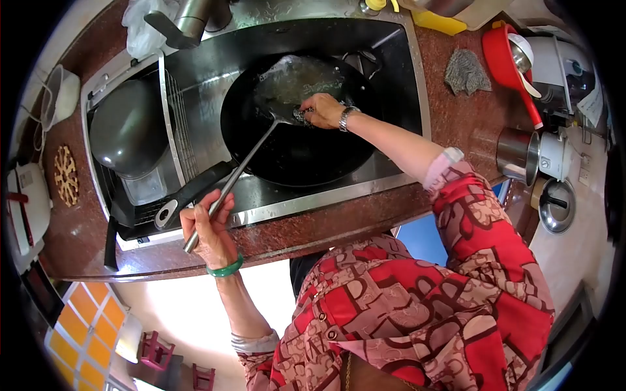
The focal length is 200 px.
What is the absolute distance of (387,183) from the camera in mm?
361

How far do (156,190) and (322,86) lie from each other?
429 millimetres

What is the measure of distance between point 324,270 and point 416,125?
342 millimetres

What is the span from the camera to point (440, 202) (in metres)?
0.233

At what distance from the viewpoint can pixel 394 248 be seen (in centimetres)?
41.1

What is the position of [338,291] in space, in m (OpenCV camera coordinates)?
(0.031, 0.122, 0.233)

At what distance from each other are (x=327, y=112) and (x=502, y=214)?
12.36 inches

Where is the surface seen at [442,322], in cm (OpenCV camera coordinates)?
(10.3, 10.2, 11.2)

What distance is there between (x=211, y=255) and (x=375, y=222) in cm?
30.1

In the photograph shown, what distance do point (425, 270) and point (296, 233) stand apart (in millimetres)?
241

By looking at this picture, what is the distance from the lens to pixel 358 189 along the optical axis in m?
0.351

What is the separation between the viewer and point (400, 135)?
278 millimetres

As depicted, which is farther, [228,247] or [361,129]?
[361,129]

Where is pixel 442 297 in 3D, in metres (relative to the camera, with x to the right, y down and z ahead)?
(0.117, 0.094, 0.139)

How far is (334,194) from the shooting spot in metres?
0.346

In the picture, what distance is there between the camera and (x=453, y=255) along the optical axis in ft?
0.573

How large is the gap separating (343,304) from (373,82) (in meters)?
0.425

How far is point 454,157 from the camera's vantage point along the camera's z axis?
219 millimetres

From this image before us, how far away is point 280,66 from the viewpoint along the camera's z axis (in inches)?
15.61
